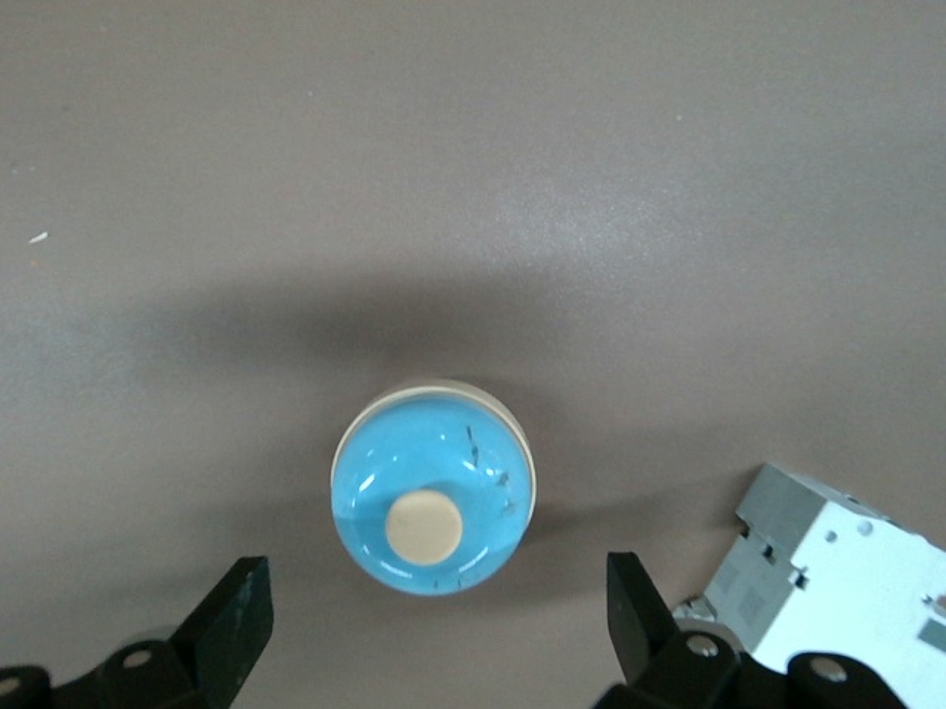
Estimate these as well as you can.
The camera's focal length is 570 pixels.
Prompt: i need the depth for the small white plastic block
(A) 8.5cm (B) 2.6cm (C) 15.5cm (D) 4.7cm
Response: (C)

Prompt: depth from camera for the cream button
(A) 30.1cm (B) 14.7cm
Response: (B)

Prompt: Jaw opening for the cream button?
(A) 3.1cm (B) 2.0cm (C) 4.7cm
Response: (B)

